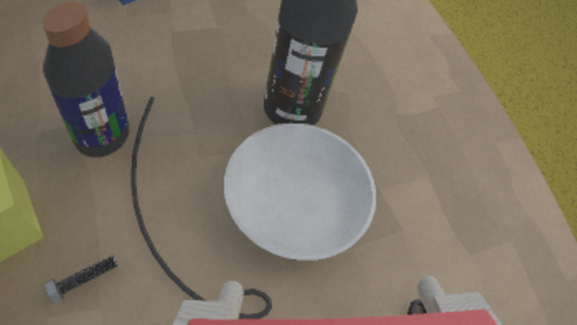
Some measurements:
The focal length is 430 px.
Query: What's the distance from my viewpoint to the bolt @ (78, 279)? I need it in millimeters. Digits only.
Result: 264
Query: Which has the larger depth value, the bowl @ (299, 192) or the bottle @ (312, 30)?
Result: bowl
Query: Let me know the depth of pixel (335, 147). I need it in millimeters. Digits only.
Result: 346
